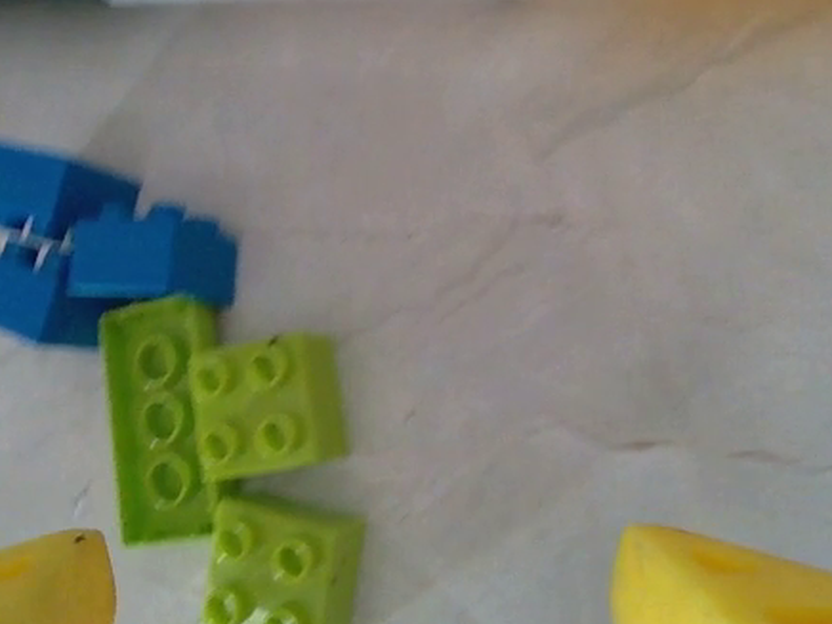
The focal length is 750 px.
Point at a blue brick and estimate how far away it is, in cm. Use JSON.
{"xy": [159, 254], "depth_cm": 18.4}
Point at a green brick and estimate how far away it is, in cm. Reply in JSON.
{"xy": [287, 558], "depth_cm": 17.1}
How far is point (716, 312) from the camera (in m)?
0.161
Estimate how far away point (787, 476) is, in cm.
15.2
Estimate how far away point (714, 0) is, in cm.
16.9
